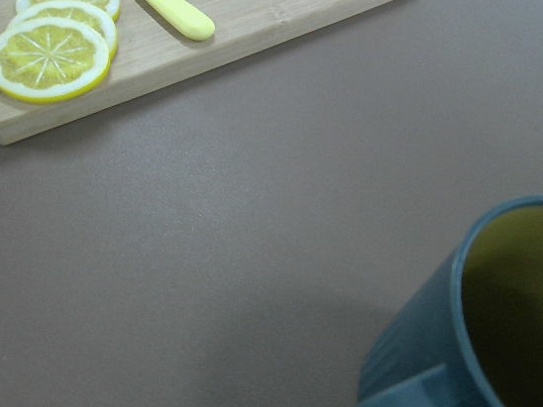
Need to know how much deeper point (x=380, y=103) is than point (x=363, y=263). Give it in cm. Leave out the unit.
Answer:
6.7
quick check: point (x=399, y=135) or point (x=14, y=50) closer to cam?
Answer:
point (x=14, y=50)
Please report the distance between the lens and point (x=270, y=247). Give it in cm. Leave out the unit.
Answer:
22.5
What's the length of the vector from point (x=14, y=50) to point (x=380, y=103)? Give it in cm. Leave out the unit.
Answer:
21.0
